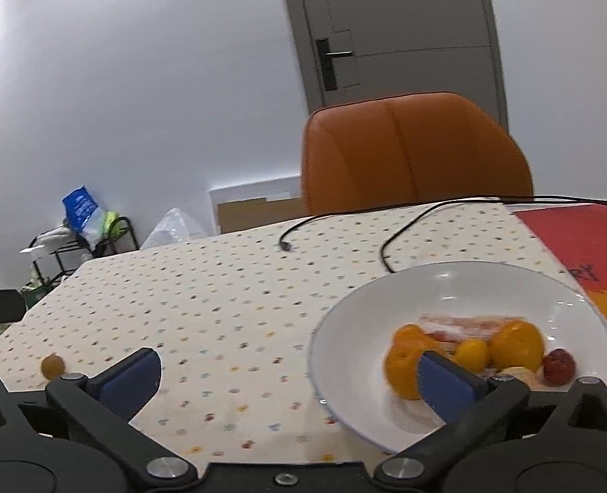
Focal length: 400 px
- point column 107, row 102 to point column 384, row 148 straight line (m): 1.6
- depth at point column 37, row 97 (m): 1.7
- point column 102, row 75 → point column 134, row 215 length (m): 0.7
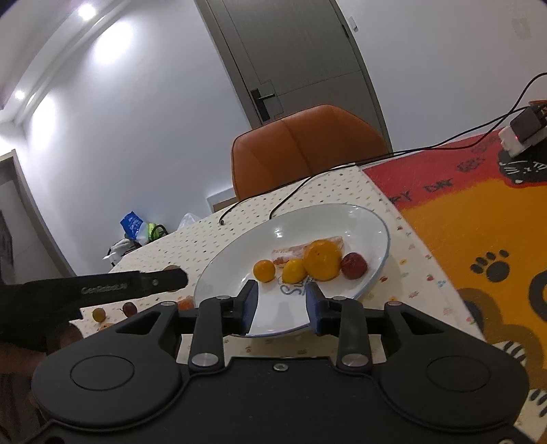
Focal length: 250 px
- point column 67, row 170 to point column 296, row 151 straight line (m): 2.4
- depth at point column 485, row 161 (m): 0.3
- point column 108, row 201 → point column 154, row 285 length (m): 2.3
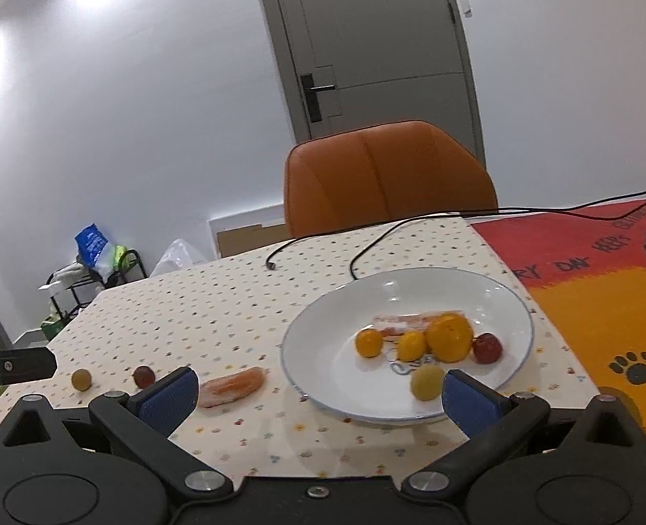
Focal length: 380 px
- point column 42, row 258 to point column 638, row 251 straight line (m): 2.8
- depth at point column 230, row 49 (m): 1.6
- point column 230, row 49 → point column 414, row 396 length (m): 1.8
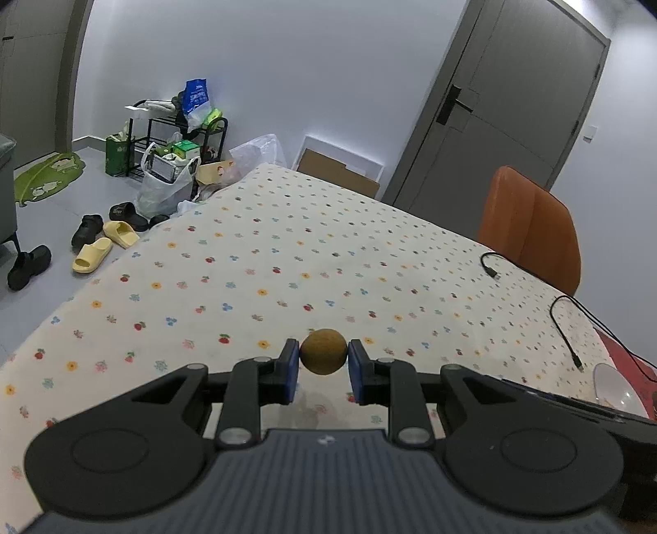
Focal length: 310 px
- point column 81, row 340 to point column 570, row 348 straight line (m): 0.5
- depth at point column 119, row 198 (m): 1.5
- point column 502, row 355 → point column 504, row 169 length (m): 0.5
